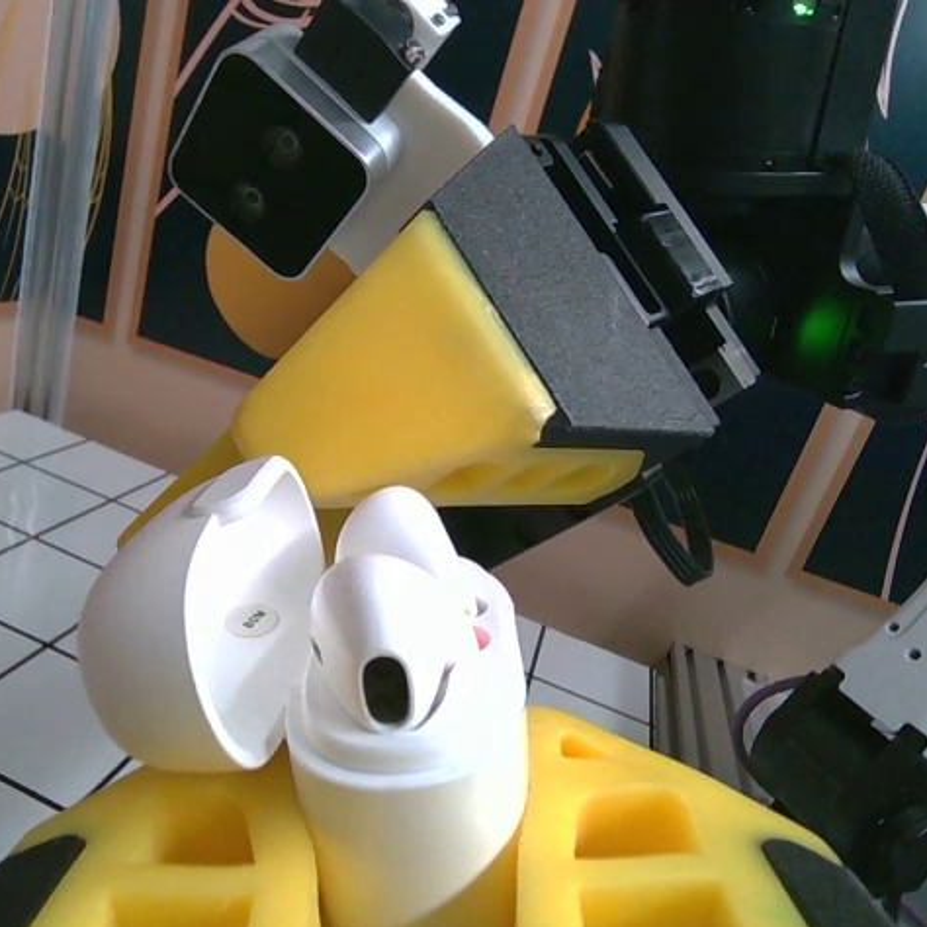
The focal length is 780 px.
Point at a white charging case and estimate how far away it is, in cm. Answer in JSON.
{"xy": [411, 783], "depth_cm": 5.9}
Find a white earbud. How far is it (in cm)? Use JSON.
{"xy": [390, 638], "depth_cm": 5.9}
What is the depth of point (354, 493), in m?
0.101
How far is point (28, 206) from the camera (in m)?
0.783
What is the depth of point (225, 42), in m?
0.721
